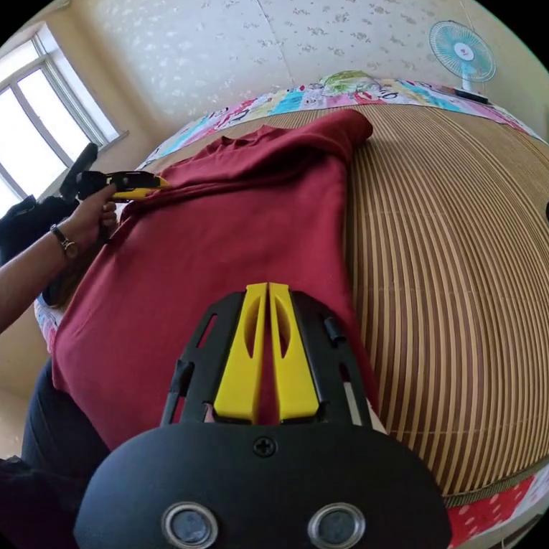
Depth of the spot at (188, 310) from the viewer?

Approx. 0.159 meters.

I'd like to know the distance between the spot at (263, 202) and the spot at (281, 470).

Approx. 0.224 meters.

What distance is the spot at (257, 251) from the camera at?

Approx. 0.176 meters.

